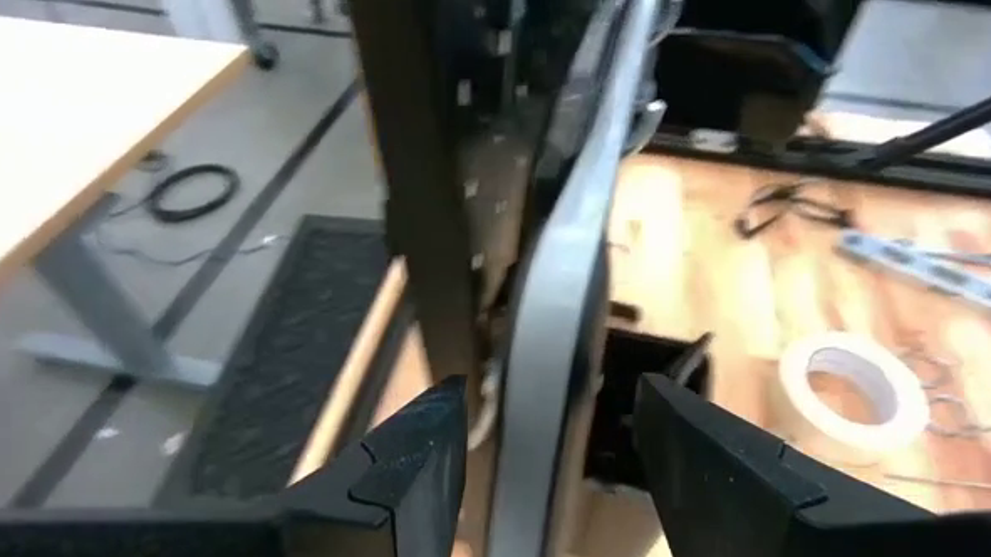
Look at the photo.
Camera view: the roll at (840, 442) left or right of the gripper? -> Right.
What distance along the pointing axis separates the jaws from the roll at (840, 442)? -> 0.276 m.
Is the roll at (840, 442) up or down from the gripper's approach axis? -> Down.
